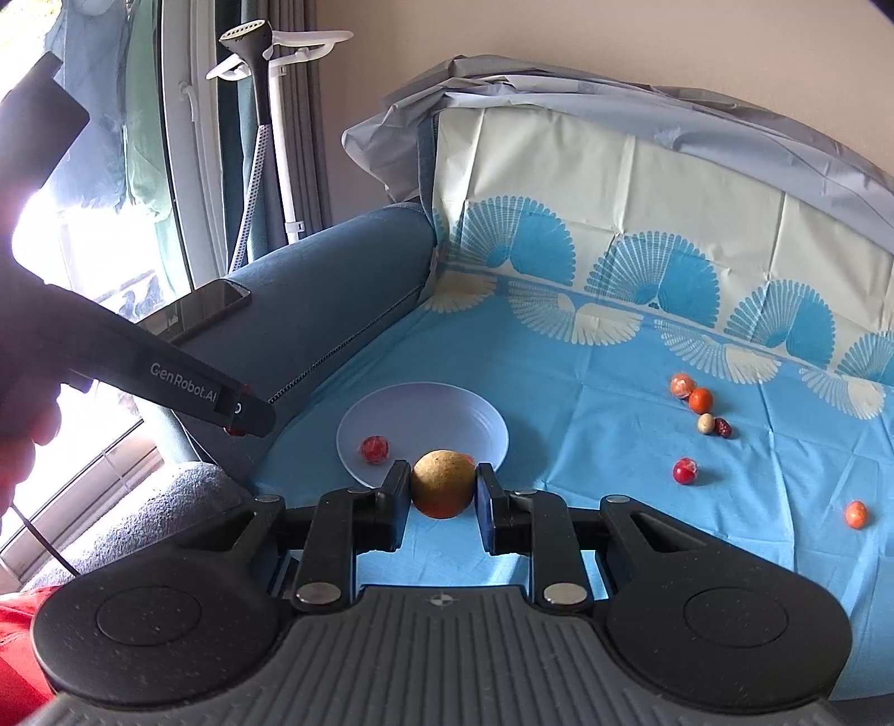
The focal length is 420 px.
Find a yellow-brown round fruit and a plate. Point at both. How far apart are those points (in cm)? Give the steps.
Yellow-brown round fruit: at (442, 482), depth ≈ 12.5 cm
Plate: at (420, 417), depth ≈ 53.2 cm
Offset across the image ≈ 3.7 cm
Depth offset = 53.2 - 12.5 = 40.7 cm
Distance = √(offset across the image² + depth offset²) = √(3.7² + 40.7²) = 40.9 cm
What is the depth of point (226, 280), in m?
0.494
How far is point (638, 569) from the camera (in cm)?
6.1
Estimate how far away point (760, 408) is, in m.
0.529
